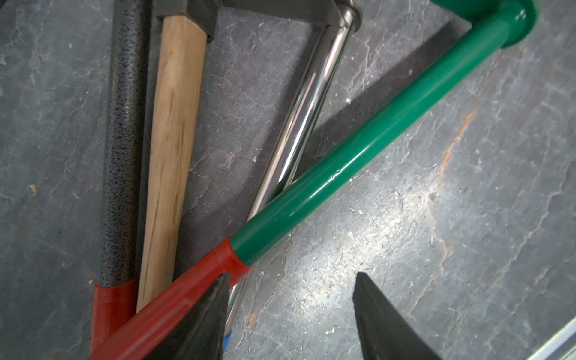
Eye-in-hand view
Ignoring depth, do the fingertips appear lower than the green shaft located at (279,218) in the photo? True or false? true
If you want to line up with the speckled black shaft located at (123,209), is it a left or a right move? left
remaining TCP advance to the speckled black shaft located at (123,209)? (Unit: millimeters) ~59 mm
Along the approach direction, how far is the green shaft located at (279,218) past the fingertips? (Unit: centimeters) ~3.5 cm
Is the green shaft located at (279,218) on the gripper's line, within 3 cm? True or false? true
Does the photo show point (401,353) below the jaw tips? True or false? true
